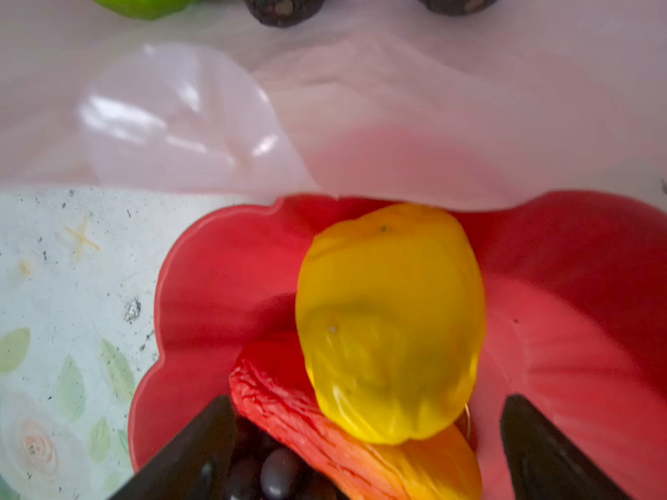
For a straight-on approach to the yellow fruit near (x=390, y=324), shift the end effector 0.3 in to the right and 0.9 in up.
The camera's distance to the red-orange fruit near (x=315, y=422) comes out to 5.2 in.
You point straight at the red-orange fruit near (x=315, y=422) after moving 0.8 in to the left and 1.5 in down.
